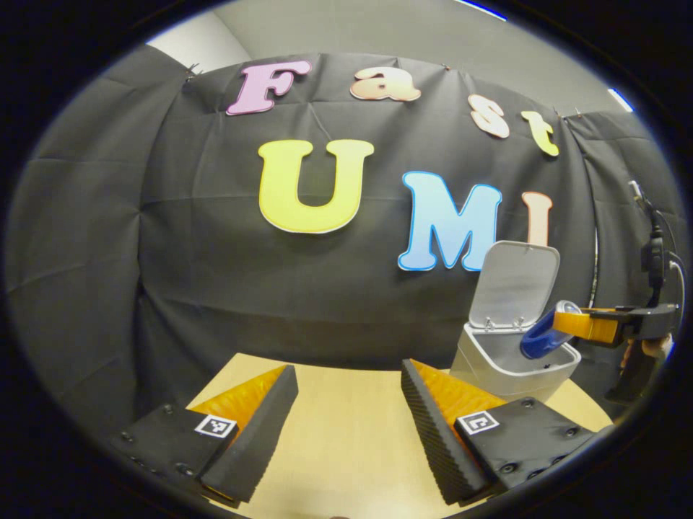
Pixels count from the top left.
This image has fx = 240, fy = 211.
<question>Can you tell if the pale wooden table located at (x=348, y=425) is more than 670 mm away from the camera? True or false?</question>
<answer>False</answer>
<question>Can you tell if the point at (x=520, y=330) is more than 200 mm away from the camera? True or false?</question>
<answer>True</answer>
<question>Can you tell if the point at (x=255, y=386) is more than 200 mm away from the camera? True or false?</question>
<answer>False</answer>
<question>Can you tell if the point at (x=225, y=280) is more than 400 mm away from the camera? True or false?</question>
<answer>True</answer>
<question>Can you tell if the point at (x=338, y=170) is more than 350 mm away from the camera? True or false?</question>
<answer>True</answer>
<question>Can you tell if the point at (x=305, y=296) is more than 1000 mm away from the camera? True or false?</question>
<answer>False</answer>
